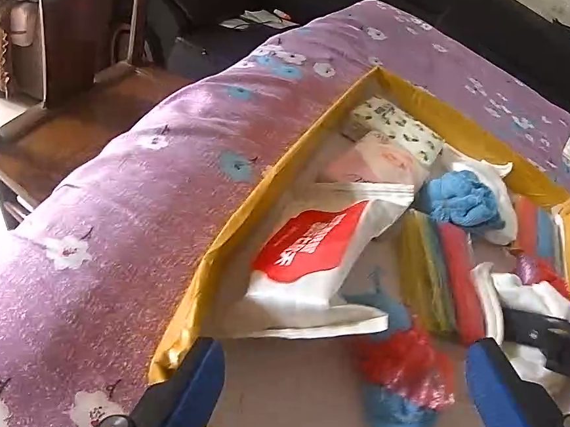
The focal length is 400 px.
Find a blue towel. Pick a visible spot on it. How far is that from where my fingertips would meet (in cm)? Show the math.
Where the fingertips would meet: at (345, 340), depth: about 13.1 cm
Blue towel: at (455, 199), depth: about 26.1 cm
Forward = object depth - fingertip depth = 26.1 - 13.1 = 13.0 cm
Right of the fingertips: about 7.3 cm
Down from the fingertips: about -5.9 cm
Straight-line distance = sqrt(forward^2 + right^2 + down^2) = sqrt(13.0^2 + 7.3^2 + (-5.9)^2) = 16.0 cm
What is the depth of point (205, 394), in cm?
9.2
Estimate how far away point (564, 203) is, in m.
0.355
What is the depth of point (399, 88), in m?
0.343
